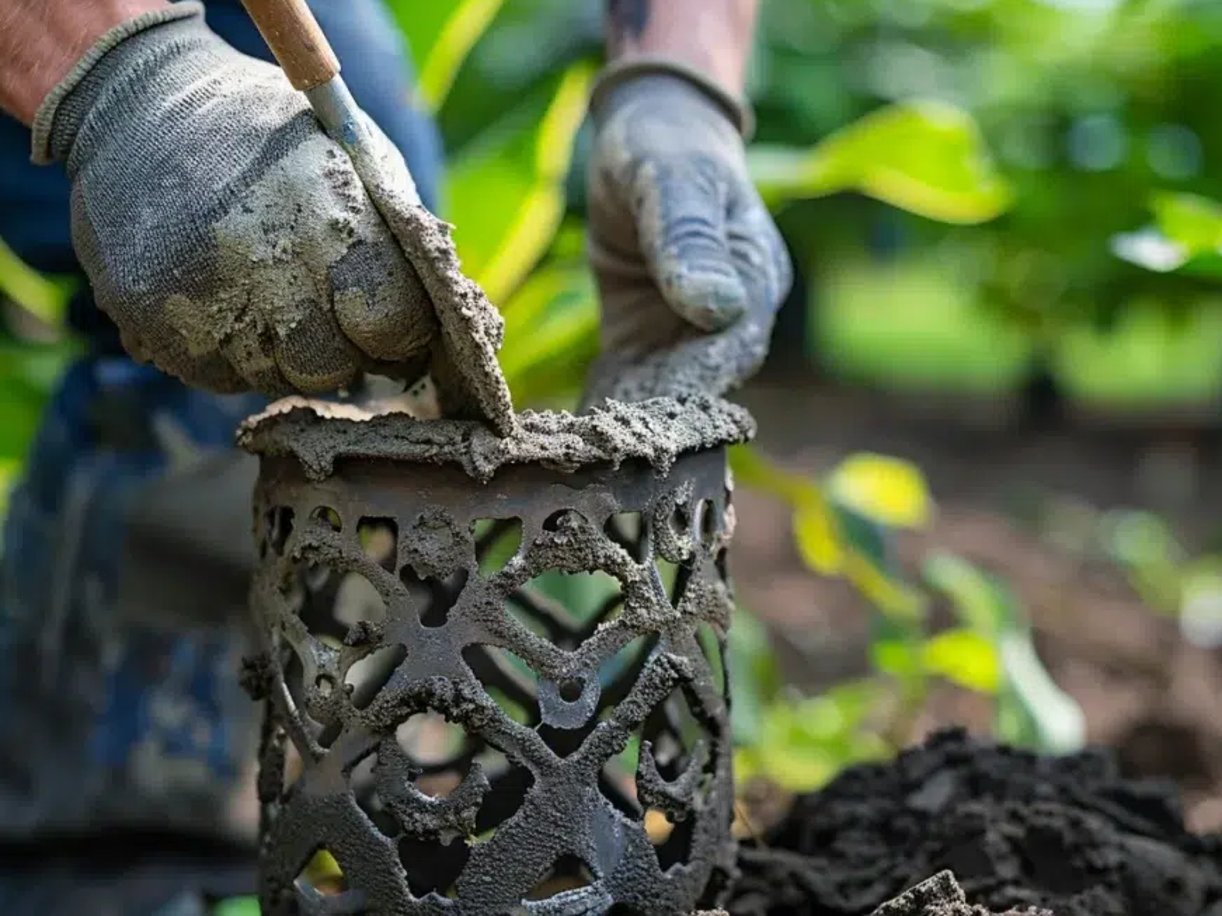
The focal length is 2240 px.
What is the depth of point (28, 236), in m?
0.941
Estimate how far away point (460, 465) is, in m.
0.656
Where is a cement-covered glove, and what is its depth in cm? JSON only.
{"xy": [226, 216], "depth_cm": 64.7}
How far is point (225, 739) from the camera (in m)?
0.932
